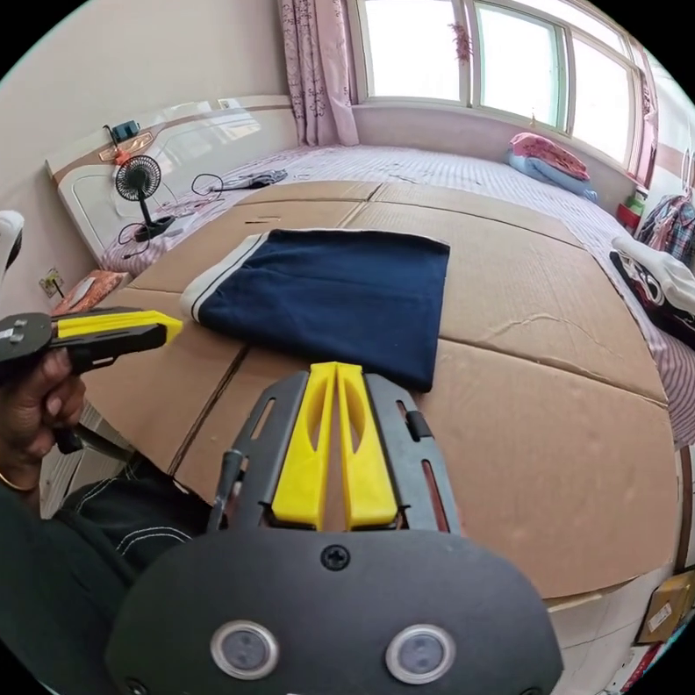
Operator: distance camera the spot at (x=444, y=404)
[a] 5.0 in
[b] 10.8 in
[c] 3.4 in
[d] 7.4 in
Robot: [b] 10.8 in
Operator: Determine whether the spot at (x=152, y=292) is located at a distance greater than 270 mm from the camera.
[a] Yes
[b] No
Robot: [a] Yes
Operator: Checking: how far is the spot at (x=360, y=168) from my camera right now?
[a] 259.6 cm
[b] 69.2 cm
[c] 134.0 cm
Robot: [c] 134.0 cm
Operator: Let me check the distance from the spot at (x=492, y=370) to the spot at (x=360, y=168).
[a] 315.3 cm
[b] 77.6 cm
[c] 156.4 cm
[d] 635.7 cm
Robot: [c] 156.4 cm
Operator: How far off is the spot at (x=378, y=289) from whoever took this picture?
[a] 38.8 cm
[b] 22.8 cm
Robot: [a] 38.8 cm
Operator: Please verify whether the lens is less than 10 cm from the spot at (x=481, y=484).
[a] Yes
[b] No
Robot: [b] No
